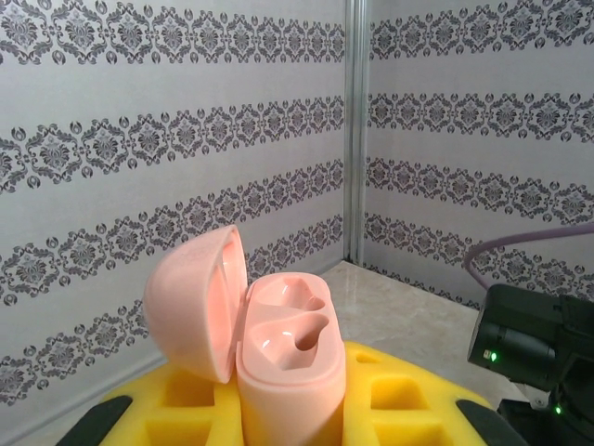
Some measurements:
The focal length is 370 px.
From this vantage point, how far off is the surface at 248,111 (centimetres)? 62.2
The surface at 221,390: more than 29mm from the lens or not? yes
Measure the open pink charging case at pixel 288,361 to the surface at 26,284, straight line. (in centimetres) 49.8
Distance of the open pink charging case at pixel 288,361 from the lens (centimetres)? 7.6
